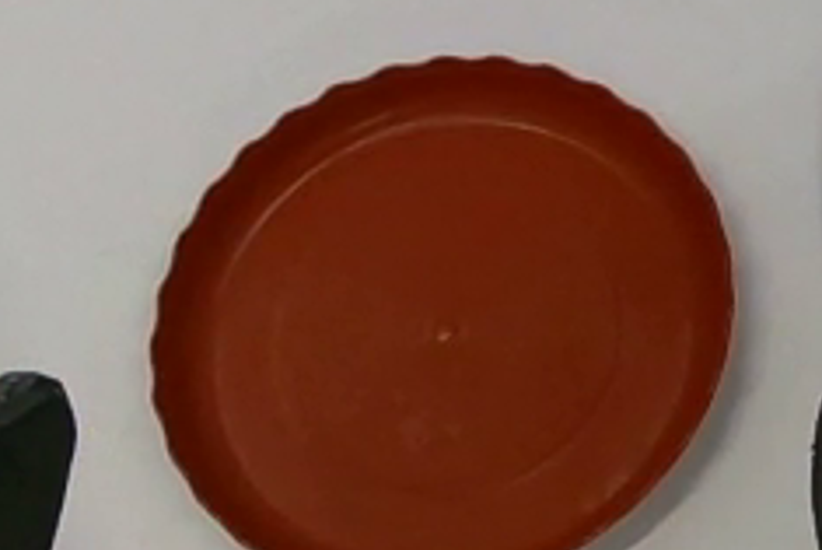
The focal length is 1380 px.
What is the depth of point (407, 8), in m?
0.48
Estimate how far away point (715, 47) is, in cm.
44.7
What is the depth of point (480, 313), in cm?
41.6
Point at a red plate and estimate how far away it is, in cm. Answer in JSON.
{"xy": [452, 296], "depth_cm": 42.0}
